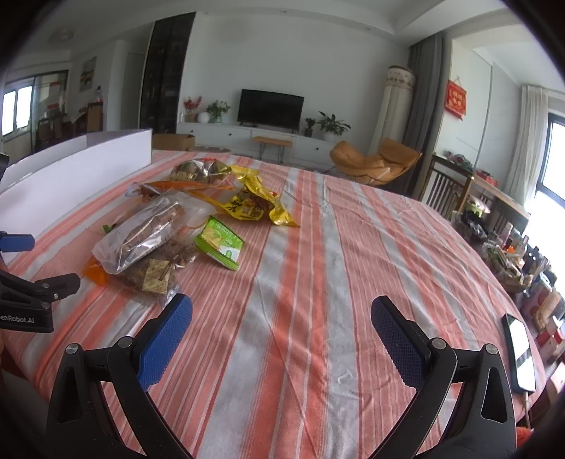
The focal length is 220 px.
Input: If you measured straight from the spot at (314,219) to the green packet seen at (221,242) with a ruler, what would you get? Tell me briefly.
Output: I get 0.19 metres.
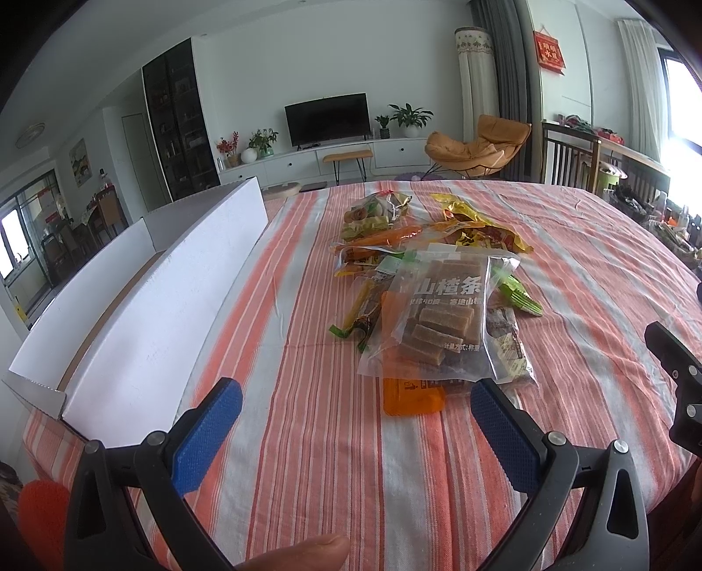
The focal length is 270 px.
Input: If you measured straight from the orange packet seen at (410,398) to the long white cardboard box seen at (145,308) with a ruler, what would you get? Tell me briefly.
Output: I get 0.21 metres.
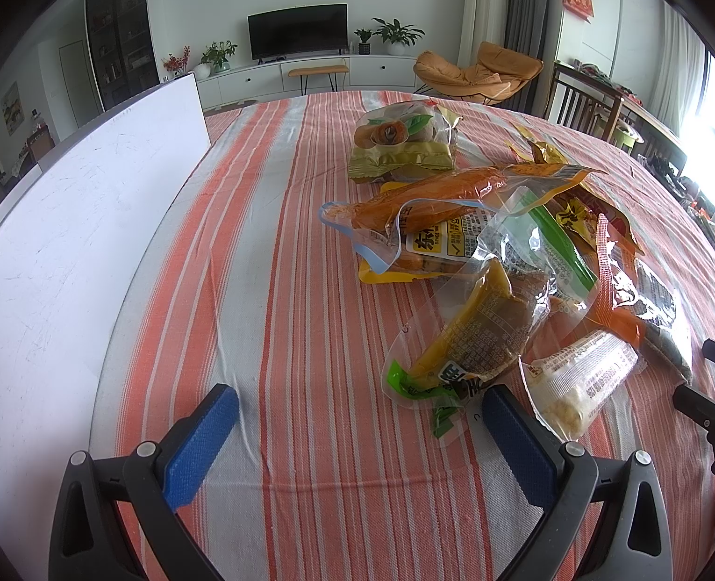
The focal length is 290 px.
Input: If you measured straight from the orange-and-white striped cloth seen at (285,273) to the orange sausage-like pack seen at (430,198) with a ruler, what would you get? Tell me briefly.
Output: I get 0.08 metres.
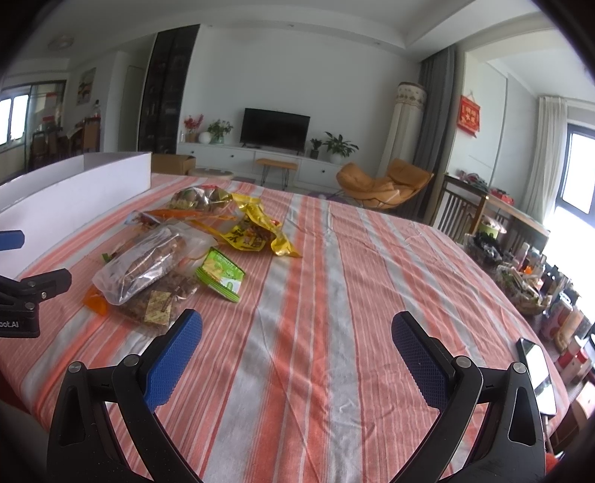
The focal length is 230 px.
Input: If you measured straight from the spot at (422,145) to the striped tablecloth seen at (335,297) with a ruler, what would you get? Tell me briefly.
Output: I get 2.69 metres.
